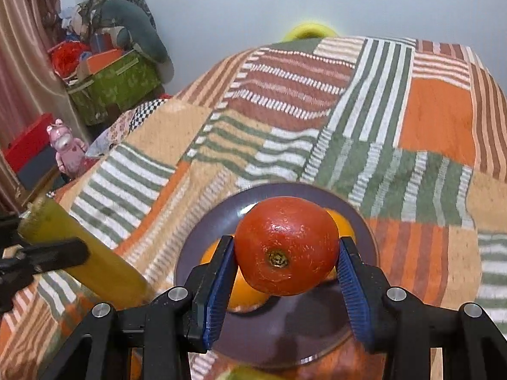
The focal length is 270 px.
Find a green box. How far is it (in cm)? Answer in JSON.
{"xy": [126, 80], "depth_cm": 119.8}
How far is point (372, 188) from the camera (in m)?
0.298
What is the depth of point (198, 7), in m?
1.107
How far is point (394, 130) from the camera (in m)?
0.340
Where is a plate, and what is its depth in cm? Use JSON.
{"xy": [291, 331], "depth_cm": 19.1}
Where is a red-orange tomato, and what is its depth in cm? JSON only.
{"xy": [288, 239], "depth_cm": 9.7}
